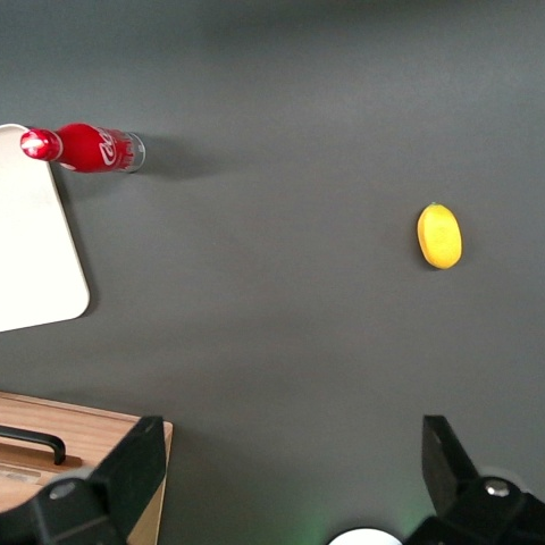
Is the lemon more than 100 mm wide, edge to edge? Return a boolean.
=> false
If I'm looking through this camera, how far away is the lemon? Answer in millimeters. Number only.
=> 549
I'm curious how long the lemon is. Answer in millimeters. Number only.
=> 83
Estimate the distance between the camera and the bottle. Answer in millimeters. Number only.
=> 425
